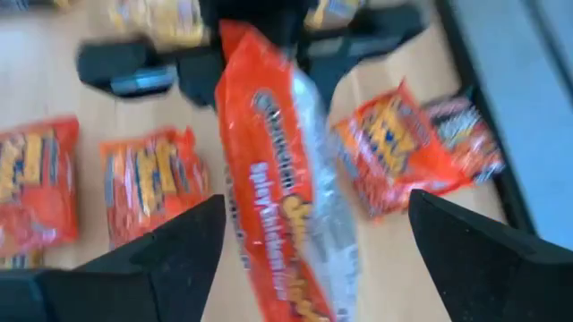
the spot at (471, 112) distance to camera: 36.5 cm
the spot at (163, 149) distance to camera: 33.6 cm
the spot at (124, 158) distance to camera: 32.3 cm
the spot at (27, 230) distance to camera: 29.5 cm
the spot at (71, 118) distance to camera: 35.0 cm
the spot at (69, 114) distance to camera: 37.5 cm
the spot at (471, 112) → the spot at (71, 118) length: 49.3 cm
